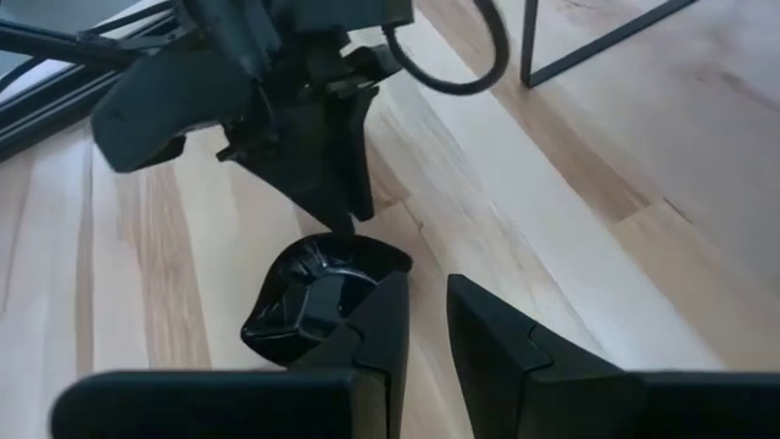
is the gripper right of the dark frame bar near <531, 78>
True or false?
false

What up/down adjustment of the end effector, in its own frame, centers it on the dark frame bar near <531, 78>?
51 millimeters up

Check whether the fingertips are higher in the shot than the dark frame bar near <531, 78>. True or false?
false

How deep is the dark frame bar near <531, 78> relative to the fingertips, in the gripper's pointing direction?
approximately 220 millimeters

